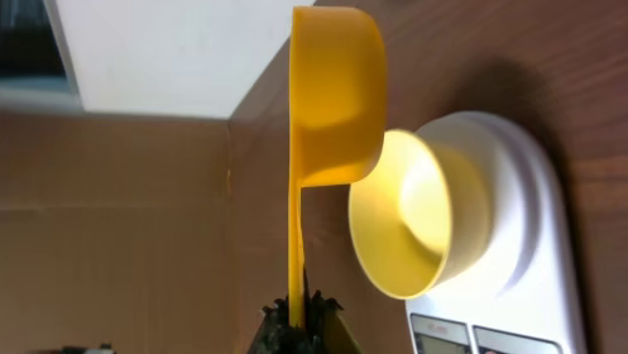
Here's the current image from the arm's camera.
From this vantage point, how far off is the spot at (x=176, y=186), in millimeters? 1005 millimeters
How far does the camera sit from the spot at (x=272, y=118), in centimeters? 77.1 centimeters
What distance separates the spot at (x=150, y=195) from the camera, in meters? 0.977 meters
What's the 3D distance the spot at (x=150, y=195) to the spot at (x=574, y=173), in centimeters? 90.7 centimeters
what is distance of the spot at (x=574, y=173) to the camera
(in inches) 10.5 inches
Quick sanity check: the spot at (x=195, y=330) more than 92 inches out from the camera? no
